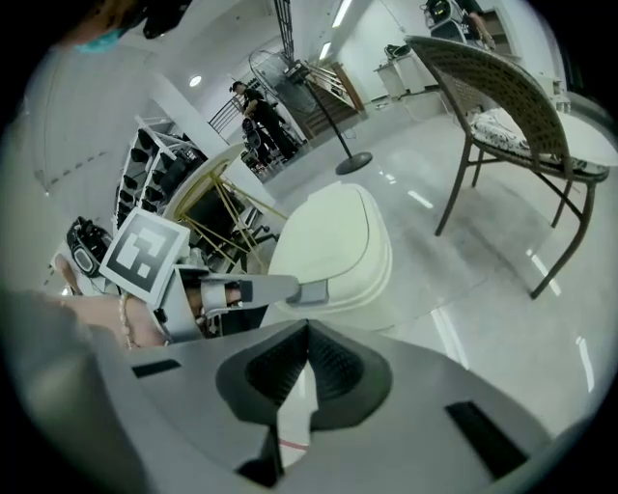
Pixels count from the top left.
[request] Give me the range from the camera to the spot at (330, 206). [meters]
[reply] 0.29 meters
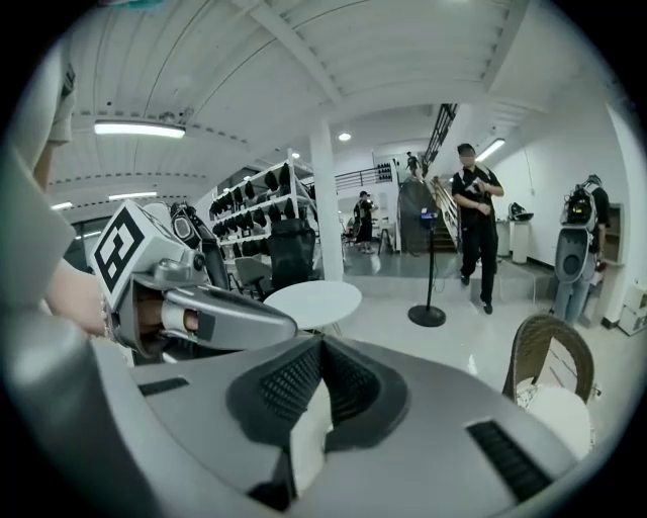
[request] Give me the range from the camera to the spot at (295, 255). [meters]
[reply] 1.47 meters
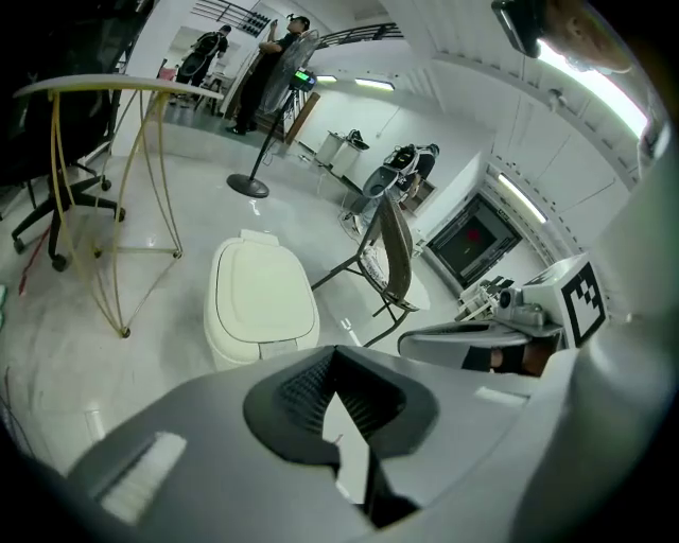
[request] Give me the range from the camera to the spot at (216, 349). [meters]
[reply] 0.19 meters
